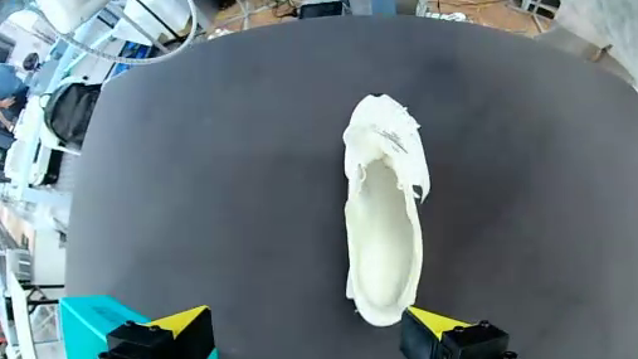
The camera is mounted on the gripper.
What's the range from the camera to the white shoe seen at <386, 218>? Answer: 27.0 cm
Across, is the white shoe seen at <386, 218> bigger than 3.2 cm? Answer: yes
